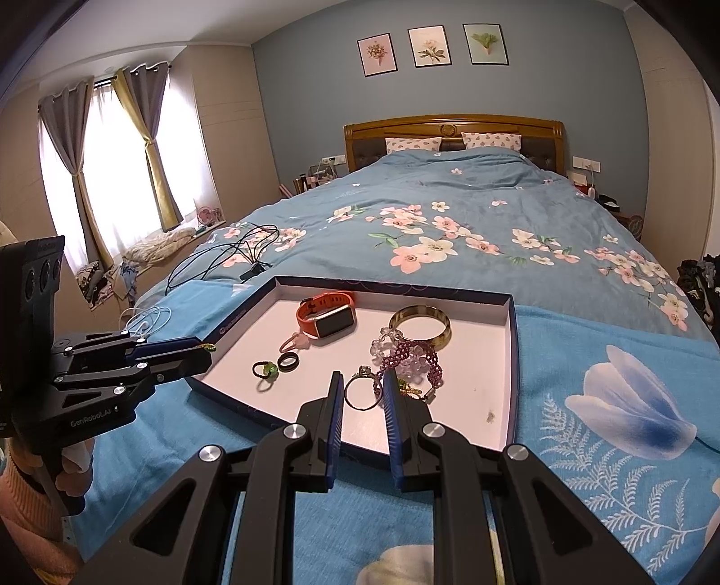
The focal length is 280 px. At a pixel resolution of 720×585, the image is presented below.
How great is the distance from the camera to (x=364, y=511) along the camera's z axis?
0.14 meters

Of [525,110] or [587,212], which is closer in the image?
[587,212]

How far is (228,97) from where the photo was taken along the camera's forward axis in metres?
1.83

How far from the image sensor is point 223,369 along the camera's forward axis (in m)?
0.27

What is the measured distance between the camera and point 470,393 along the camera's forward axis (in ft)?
0.67

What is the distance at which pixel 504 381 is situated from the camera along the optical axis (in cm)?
20.6

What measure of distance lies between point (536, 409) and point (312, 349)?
218mm

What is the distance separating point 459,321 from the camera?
0.28 m

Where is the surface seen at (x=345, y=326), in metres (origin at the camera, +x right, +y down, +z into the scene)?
(-0.017, 0.016, 0.296)

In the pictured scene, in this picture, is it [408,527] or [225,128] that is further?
[225,128]

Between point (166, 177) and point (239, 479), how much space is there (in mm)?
2754

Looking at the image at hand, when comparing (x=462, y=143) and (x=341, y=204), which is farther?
(x=462, y=143)

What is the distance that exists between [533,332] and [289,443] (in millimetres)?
256

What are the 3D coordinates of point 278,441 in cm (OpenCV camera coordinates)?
(-2.4, 3.7, 7.1)

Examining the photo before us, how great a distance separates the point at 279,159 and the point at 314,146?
485 mm

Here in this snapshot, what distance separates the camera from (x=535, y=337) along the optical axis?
0.764 feet

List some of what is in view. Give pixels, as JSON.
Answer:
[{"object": "thin ring", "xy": [362, 393]}]

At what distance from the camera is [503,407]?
0.19 meters
